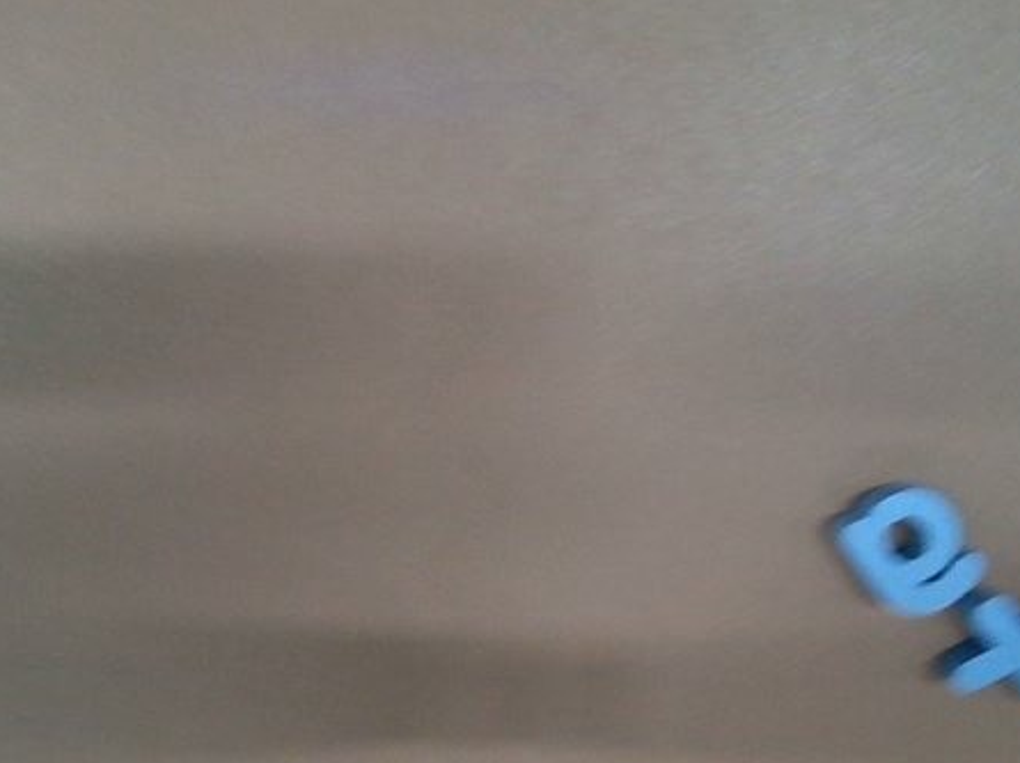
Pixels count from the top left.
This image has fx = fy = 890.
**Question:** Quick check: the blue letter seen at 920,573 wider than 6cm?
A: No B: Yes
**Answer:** A

